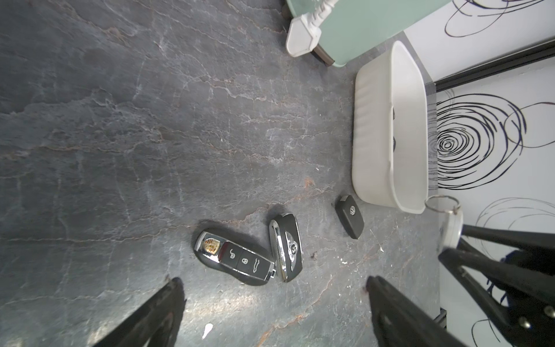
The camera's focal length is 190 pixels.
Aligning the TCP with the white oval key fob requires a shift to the right.
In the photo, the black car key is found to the right of the gripper.
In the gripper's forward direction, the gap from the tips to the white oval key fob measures 7 centimetres.
